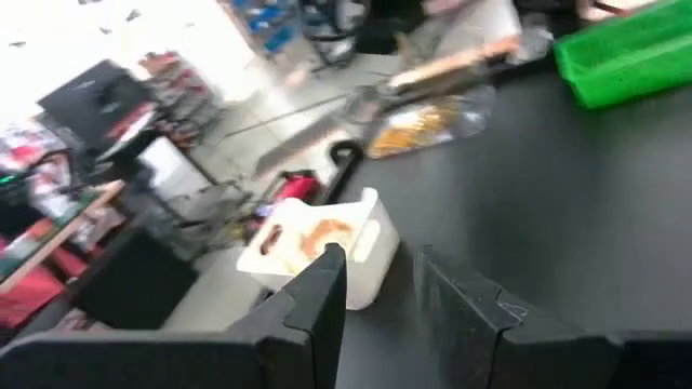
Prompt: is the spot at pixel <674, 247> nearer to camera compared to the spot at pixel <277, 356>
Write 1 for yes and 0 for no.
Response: 0

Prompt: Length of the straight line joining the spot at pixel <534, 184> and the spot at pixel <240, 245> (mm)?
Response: Around 2511 millimeters

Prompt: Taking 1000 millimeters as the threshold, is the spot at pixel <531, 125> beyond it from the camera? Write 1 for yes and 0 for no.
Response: 0

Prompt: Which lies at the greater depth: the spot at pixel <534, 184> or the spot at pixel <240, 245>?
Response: The spot at pixel <240, 245>

